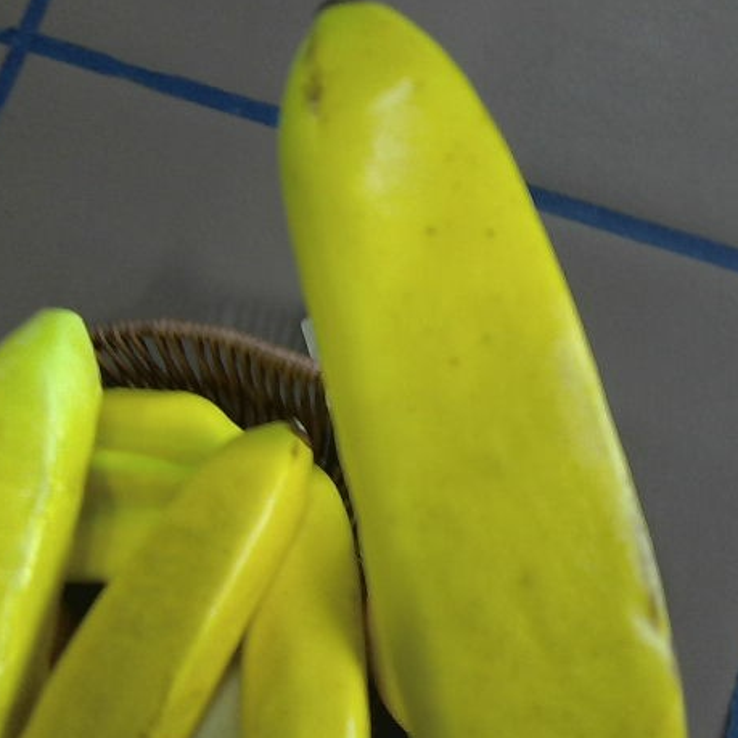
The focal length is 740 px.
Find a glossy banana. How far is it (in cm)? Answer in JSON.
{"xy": [523, 635], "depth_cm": 11.9}
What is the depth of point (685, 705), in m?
0.302
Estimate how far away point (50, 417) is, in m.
0.226
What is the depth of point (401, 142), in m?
0.136
